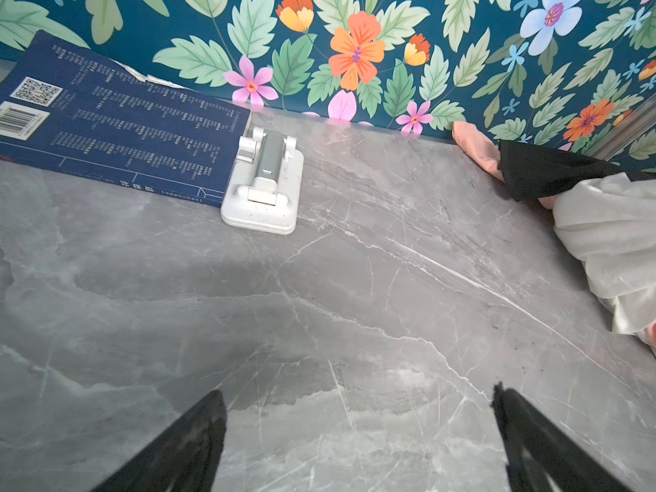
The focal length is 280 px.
Of the white fabric at (647, 233) and the blue book at (81, 120), the fingers are closer to the blue book.
In the left-right direction, the black garment at (543, 171) is displaced from the claw by 27.1 cm to the right.
The black garment at (543, 171) appears at a camera distance of 40.9 cm.
